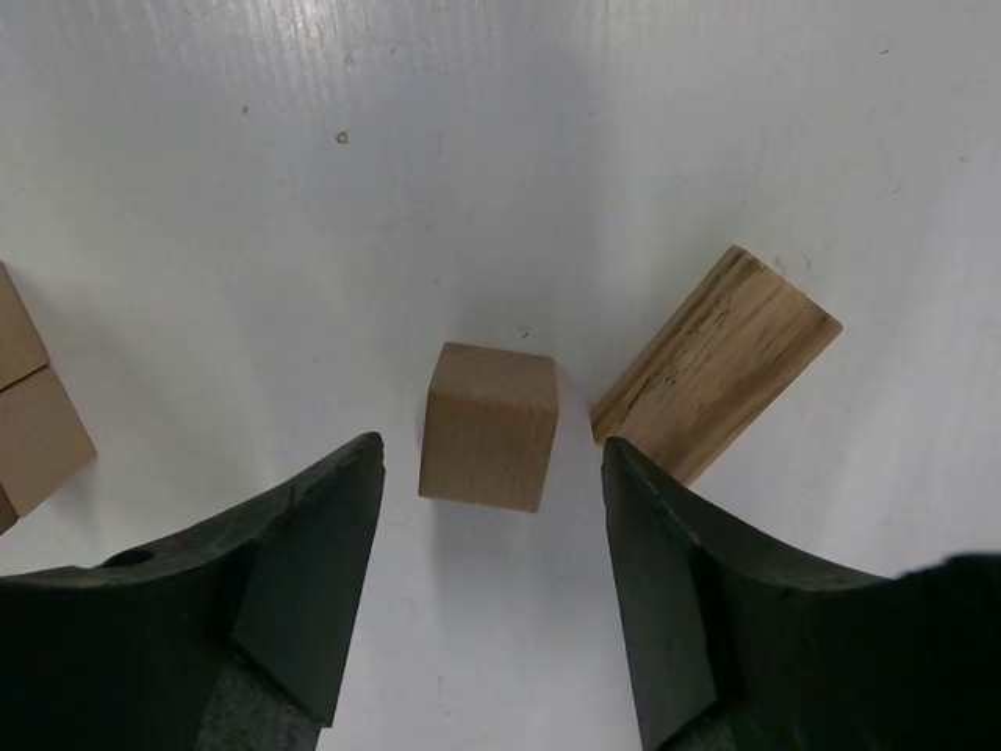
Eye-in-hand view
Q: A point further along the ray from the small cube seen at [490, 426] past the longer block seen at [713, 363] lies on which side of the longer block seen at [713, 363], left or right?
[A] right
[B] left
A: [A]
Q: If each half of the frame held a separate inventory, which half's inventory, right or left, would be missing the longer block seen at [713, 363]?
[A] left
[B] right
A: [A]
